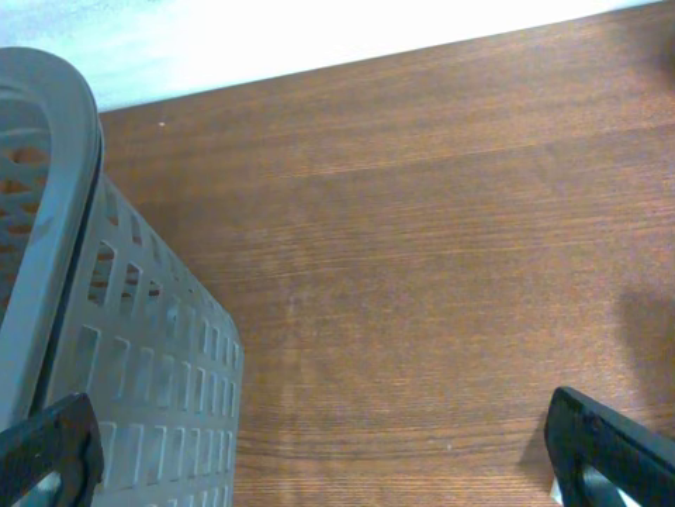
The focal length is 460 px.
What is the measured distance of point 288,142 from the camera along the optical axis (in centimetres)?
50.8

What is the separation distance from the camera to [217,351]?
0.349 meters

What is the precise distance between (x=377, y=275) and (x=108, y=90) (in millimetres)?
427

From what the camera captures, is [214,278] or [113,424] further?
[214,278]

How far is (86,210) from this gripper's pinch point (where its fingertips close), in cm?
11.7

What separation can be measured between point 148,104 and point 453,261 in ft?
1.430

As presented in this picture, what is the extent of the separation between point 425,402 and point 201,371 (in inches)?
7.07

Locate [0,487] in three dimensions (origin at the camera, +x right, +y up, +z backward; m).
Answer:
(-0.053, -0.037, -0.069)

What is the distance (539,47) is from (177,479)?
0.515 meters

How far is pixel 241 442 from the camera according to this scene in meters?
0.389

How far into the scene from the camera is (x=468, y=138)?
1.511 feet

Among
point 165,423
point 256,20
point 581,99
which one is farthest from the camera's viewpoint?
point 256,20

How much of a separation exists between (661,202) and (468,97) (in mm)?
202

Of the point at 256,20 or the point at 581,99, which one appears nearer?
the point at 581,99

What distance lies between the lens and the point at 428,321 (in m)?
0.398

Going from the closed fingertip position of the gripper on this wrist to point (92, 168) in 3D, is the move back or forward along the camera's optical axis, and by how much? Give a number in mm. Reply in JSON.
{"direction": "forward", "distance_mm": 66}

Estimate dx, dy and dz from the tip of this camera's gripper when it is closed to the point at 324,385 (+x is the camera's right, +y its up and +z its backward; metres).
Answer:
(-0.008, -0.080, -0.299)

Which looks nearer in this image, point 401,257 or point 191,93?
point 401,257

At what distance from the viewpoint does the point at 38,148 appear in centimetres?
22.5

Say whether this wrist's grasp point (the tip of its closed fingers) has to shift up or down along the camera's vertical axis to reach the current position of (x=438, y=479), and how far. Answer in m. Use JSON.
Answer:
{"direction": "down", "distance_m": 0.138}

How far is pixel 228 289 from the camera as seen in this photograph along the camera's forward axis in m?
0.451

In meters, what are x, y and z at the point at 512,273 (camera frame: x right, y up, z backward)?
(0.151, -0.018, -0.398)

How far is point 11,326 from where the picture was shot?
0.137 metres

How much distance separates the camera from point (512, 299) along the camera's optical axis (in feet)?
1.277

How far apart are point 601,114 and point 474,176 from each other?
0.438 ft

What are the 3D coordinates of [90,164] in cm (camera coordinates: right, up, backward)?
(-8.9, 3.2, -16.1)

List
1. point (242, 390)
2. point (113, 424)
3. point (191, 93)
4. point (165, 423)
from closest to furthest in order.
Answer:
point (113, 424) → point (165, 423) → point (242, 390) → point (191, 93)
